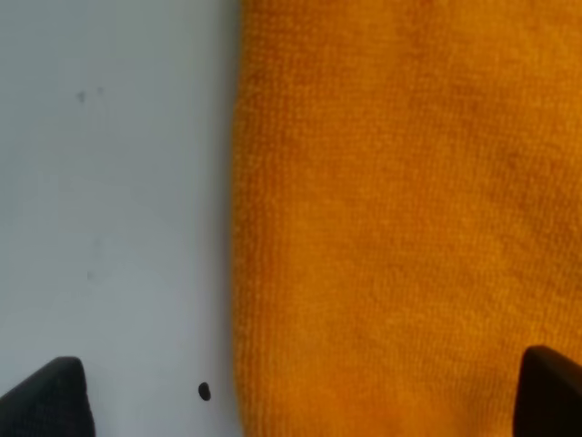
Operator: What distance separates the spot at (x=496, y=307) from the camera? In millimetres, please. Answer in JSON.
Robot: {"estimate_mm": 156}
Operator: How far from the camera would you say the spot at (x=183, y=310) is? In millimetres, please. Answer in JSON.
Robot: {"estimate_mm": 155}
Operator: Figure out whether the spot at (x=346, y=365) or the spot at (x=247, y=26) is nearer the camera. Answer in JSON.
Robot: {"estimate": "spot at (x=247, y=26)"}
